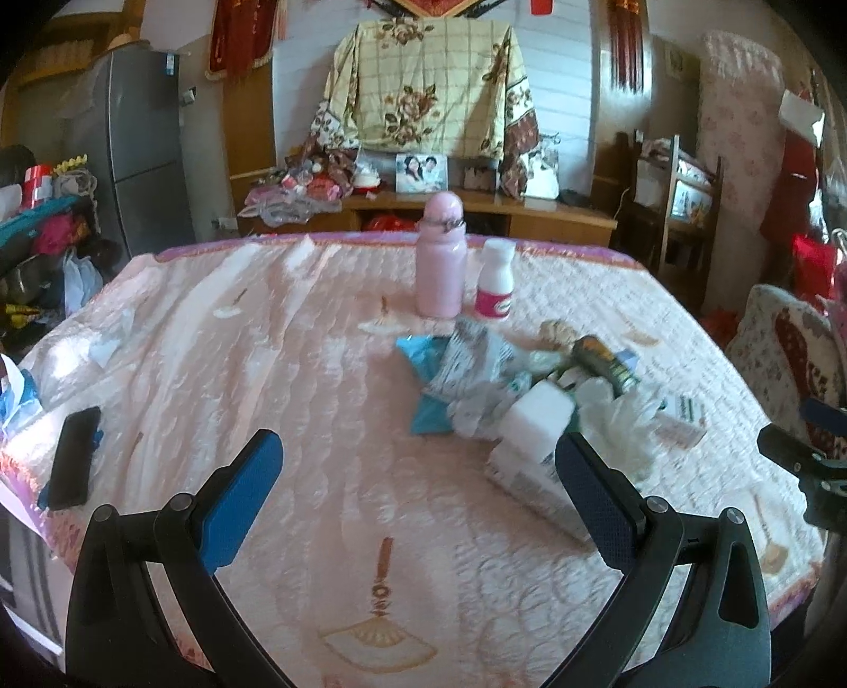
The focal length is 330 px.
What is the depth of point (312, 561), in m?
0.18
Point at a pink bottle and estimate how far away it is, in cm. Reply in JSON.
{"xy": [441, 260], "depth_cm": 38.8}
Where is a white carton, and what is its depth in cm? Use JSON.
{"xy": [535, 418], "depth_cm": 20.3}
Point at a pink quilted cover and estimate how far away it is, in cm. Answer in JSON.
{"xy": [318, 371], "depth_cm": 35.2}
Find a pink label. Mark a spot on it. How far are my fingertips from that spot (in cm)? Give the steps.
Where the fingertips would meet: pixel (418, 430), depth ~ 13.1 cm
Pink label: pixel (493, 305), depth ~ 41.7 cm
Ahead = object depth - fingertip depth = 41.7 - 13.1 = 28.6 cm
Right of the fingertips ~ 9.7 cm
Down from the fingertips ~ -8.7 cm
Straight-line distance = sqrt(ahead**2 + right**2 + down**2) = sqrt(28.6**2 + 9.7**2 + (-8.7)**2) = 31.4 cm
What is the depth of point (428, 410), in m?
0.29
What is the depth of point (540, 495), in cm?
20.3
